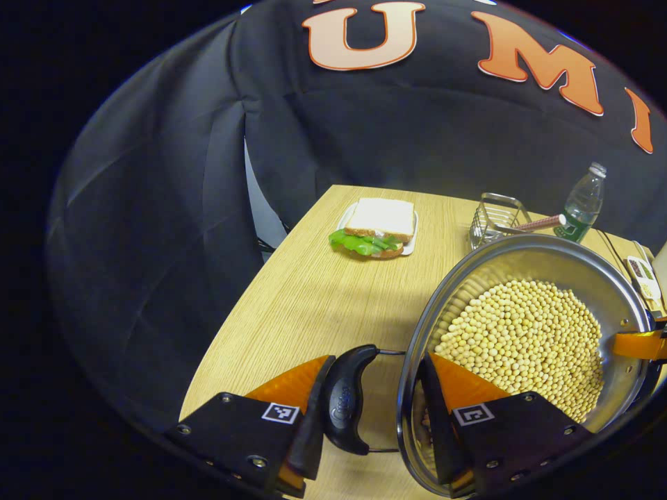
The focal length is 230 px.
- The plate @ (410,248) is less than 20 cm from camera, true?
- no
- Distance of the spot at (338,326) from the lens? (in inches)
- 8.9 in
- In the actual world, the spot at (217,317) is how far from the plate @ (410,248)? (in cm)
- 67.4 cm
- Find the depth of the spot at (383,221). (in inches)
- 11.4 in
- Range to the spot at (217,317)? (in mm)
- 654 mm
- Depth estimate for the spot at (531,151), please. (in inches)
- 10.9 in
